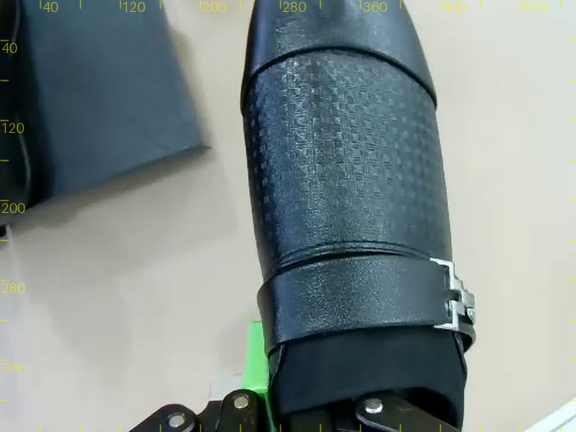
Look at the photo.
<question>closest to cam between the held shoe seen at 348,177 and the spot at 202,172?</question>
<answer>held shoe seen at 348,177</answer>
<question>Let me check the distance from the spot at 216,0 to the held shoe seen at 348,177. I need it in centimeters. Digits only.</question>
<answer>35.4</answer>
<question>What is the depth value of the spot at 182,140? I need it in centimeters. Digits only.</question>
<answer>30.0</answer>
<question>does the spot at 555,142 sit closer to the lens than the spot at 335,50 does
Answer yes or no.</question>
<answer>no</answer>
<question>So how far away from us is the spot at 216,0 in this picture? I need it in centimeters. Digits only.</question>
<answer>39.4</answer>
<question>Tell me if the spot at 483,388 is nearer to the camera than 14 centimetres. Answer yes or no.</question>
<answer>no</answer>
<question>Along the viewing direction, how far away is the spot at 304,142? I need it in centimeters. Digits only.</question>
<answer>13.1</answer>
